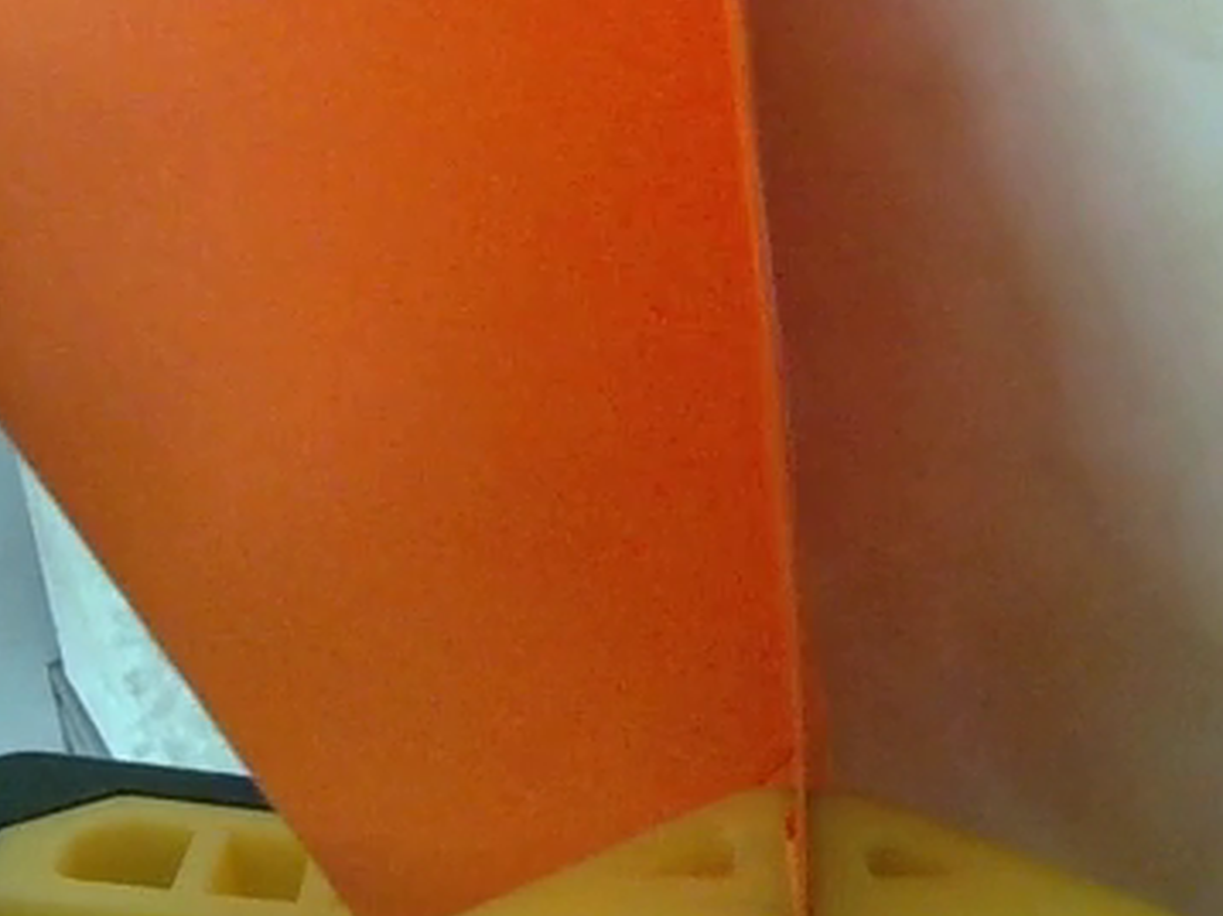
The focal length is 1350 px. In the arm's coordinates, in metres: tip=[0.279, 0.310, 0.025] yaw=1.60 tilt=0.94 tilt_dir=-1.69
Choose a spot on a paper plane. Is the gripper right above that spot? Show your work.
Paper plane: at (377, 203)
Where the gripper would land: (941, 787)
Gap right in the picture: about -0.040 m
Gap up in the picture: about 0.041 m
Picture right, in the arm's axes = (cos(yaw), sin(yaw)) = (cos(1.60), sin(1.60)) = (-0.029, 1.000)
Picture up, in the arm's axes = (-sin(yaw), cos(yaw)) = (-1.000, -0.029)
Move = gap right * picture right + gap up * picture up = -0.040 * (-0.029, 1.000) + 0.041 * (-1.000, -0.029) = (-0.040, -0.041) m
Goal = tip + move = (0.279, 0.310) + (-0.040, -0.041) = (0.239, 0.269) m
Length of the move = sqrt((-0.040)^2 + (-0.041)^2) = 0.057 m
Lined up (within 0.02 m)? 0.057 >= 0.02, so no
